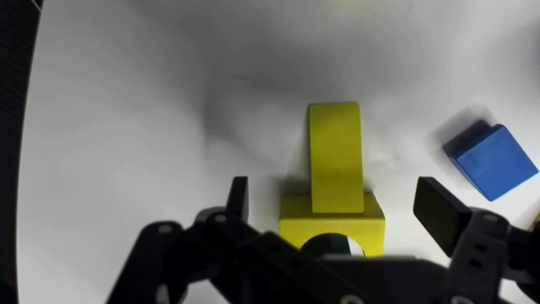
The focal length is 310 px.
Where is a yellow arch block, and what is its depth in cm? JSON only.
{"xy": [291, 229], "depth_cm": 18.3}
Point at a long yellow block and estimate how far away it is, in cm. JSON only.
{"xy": [336, 156], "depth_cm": 18.6}
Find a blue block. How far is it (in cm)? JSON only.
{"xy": [495, 163], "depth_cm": 17.9}
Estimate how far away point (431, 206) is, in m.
0.142
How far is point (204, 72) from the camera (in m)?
0.183
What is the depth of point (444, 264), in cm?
21.8
